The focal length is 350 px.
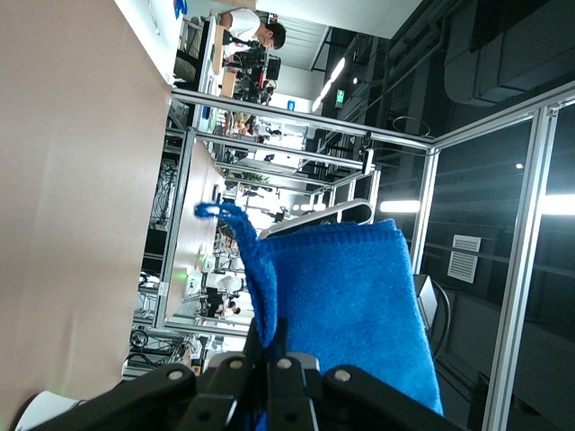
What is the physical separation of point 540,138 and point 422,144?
1.824 ft

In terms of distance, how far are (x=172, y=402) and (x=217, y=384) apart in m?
0.01

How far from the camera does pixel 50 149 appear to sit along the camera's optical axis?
2.204 ft

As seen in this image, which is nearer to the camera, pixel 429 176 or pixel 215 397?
pixel 215 397

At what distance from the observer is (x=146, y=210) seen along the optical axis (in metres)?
1.36

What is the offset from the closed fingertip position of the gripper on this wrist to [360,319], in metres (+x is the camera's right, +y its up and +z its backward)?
(0.044, 0.014, -0.003)

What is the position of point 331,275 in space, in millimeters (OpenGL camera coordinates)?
(20, -27, -169)

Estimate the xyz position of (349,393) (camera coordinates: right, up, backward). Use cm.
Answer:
(1.7, -5.1, -10.1)

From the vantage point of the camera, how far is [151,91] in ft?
3.92

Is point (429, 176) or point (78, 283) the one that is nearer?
point (78, 283)

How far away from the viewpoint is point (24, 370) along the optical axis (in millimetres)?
700

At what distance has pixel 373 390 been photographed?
0.10 metres

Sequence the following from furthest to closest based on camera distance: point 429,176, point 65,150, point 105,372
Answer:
point 429,176 → point 105,372 → point 65,150

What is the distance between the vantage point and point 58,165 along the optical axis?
27.88 inches

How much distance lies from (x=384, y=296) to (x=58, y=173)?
76.4cm

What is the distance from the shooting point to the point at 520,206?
936 mm

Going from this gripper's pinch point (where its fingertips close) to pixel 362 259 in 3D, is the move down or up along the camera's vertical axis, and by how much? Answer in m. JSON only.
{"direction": "up", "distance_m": 0.042}

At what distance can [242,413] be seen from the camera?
0.331 ft

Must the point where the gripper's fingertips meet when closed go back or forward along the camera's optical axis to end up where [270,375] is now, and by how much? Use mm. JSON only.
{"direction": "back", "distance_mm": 53}

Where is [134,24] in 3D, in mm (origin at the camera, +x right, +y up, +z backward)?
(-435, 543, -962)

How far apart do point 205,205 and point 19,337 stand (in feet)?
2.50

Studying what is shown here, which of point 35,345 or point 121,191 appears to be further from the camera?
point 121,191

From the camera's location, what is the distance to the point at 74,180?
777mm

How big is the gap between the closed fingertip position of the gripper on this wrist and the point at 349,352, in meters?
0.04

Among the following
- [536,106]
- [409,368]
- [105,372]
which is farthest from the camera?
[105,372]

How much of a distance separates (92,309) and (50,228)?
368 millimetres

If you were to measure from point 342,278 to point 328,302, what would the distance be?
1.4 cm
